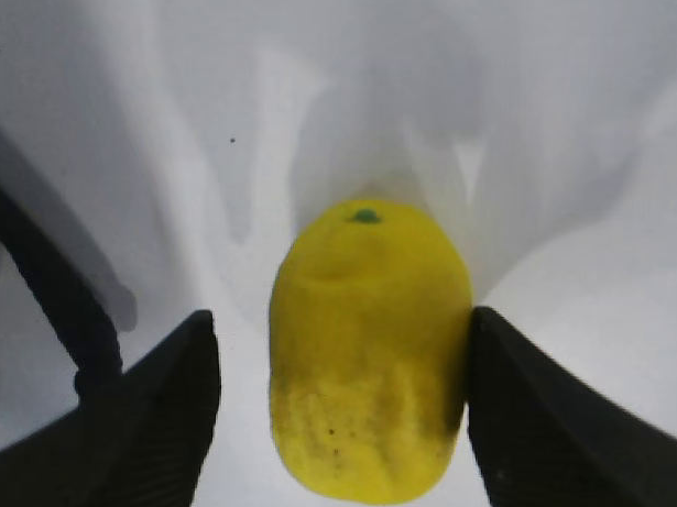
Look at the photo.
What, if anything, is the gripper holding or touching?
A yellow lemon-like object
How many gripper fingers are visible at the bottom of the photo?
Two
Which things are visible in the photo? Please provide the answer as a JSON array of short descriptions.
["yellow lemon-like object with a green tip", "two dark gripper fingers", "dark elongated object at the left edge", "white surface"]
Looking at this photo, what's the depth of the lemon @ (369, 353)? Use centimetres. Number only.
10.8
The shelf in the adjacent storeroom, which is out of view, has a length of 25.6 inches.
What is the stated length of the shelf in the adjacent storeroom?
25.6 inches
